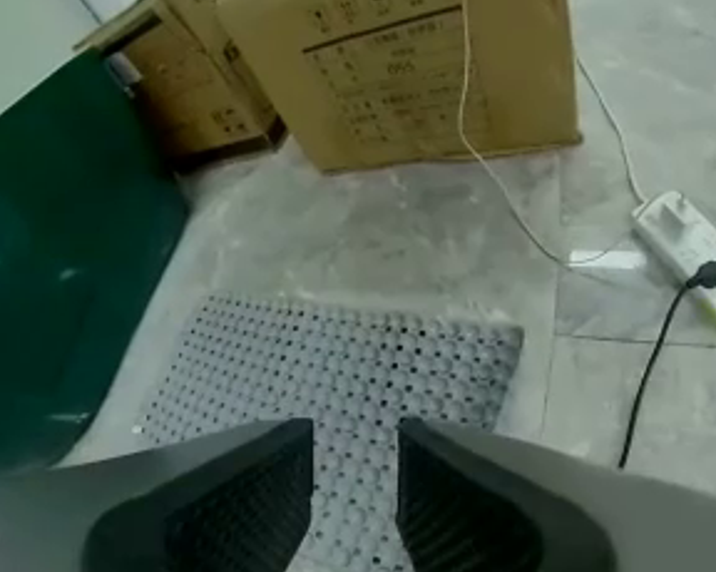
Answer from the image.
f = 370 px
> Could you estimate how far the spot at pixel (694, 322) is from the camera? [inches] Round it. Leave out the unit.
15
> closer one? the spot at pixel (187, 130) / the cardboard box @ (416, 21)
cardboard box @ (416, 21)
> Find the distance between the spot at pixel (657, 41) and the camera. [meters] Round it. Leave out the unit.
0.66
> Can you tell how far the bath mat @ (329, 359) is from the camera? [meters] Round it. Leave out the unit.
0.59
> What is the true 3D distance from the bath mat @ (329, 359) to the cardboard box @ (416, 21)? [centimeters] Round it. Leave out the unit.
54
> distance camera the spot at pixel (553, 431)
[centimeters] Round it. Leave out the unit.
41
